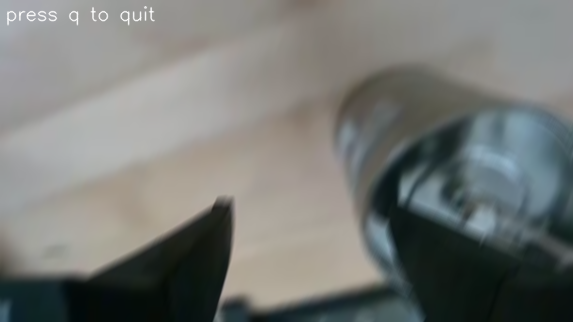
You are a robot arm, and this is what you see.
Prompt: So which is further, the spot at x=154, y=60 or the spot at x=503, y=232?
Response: spot at x=154, y=60

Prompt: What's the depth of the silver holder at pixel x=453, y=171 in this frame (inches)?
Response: 4.1

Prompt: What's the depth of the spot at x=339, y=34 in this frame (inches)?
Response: 6.4

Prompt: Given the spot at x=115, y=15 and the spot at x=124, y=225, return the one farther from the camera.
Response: spot at x=124, y=225

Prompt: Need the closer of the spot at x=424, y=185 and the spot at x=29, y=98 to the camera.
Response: spot at x=424, y=185

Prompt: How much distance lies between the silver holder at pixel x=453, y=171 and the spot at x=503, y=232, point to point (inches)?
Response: 1.1

